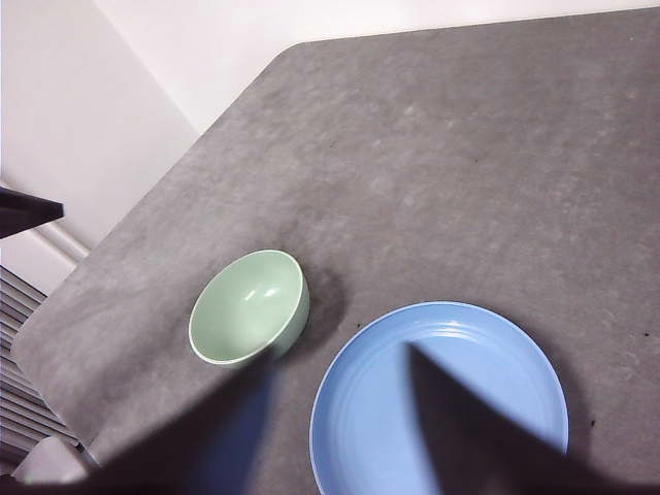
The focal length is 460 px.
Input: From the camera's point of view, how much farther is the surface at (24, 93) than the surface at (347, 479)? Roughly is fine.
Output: 27 inches.
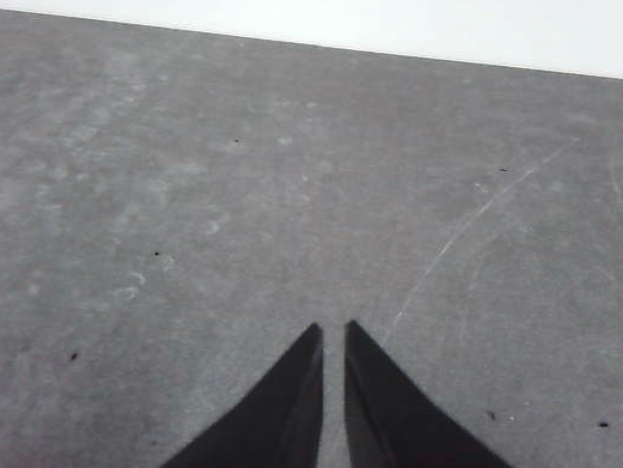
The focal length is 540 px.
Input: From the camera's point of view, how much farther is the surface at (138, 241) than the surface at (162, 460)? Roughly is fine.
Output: 4 inches.
